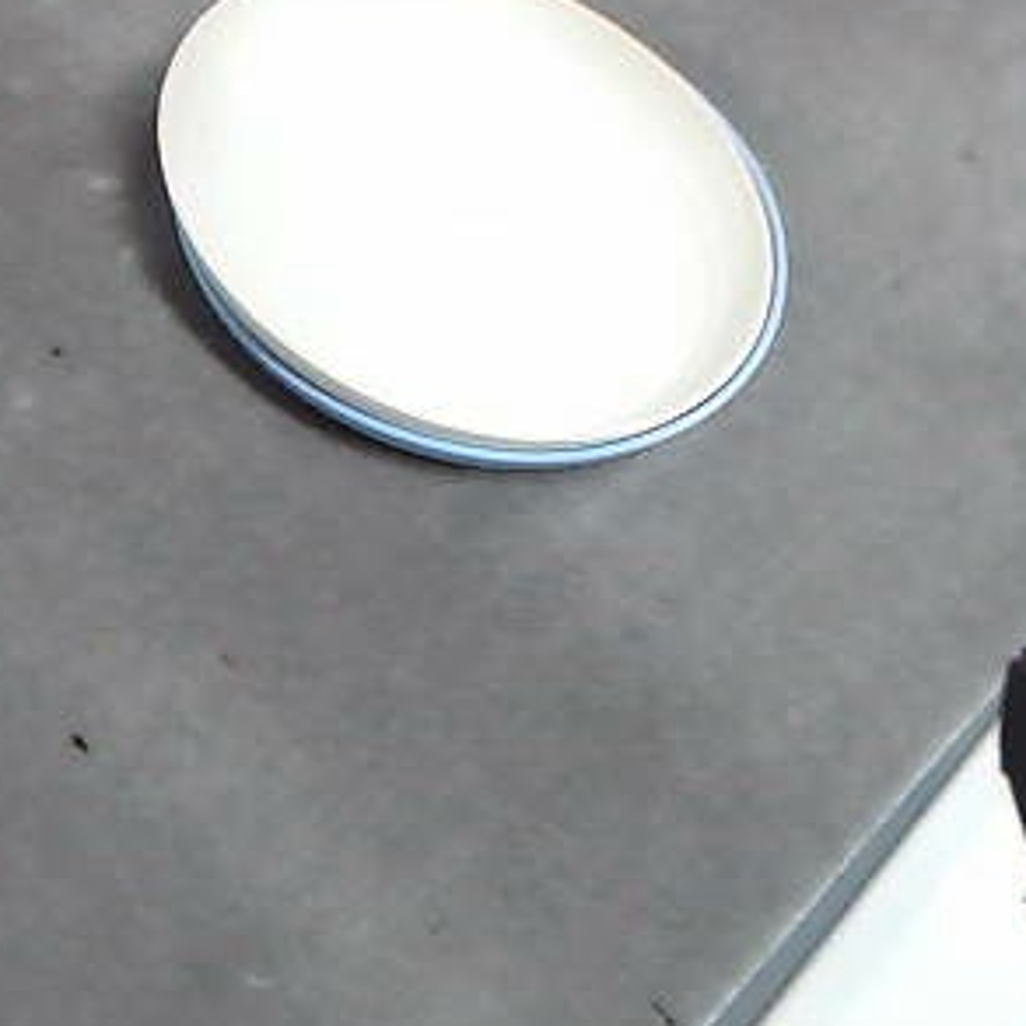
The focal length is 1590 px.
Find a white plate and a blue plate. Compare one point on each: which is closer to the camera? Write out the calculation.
White plate: pixel (470, 201), depth ≈ 52.4 cm
Blue plate: pixel (484, 460), depth ≈ 45.8 cm
Compare the depths: 45.8 < 52.4
Answer: blue plate
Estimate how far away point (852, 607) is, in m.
0.471
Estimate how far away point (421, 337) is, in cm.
48.3
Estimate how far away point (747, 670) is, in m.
0.451
